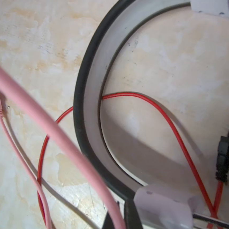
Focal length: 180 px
(1) depth from camera for the point at 187,181
In cm, please. Digits only.
Solution: 14.2
(2) Does the point at 115,52 or the point at 125,12 sit farther from the camera?
Solution: point at 115,52
(3) Give the depth of the point at 1,121 relative to the camera. In cm, please. Digits only.
Solution: 22.8
